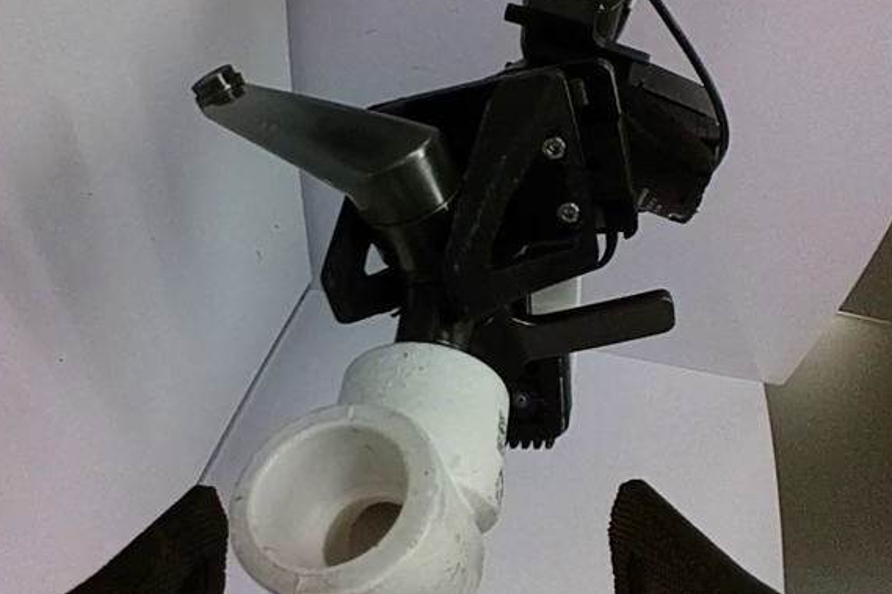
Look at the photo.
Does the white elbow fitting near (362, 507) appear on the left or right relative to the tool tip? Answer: left
